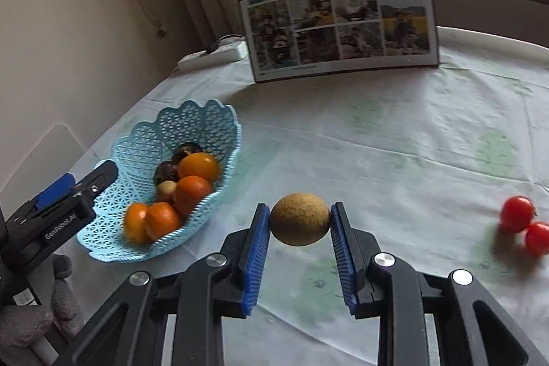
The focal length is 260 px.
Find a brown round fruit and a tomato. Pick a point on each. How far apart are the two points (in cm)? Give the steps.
Brown round fruit: at (301, 217), depth ≈ 11.2 cm
Tomato: at (517, 212), depth ≈ 13.7 cm
Offset in the image plane ≈ 16.0 cm
Depth offset = 13.7 - 11.2 = 2.5 cm
Straight-line distance = sqrt(offset in the image plane^2 + depth offset^2) = sqrt(16.0^2 + 2.5^2) = 16.2 cm
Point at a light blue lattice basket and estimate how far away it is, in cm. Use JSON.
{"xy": [212, 126], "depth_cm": 29.6}
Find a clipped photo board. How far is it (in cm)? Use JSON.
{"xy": [376, 20], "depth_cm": 33.2}
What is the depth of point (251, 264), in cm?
7.9
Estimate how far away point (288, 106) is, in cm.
34.5
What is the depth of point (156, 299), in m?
0.061
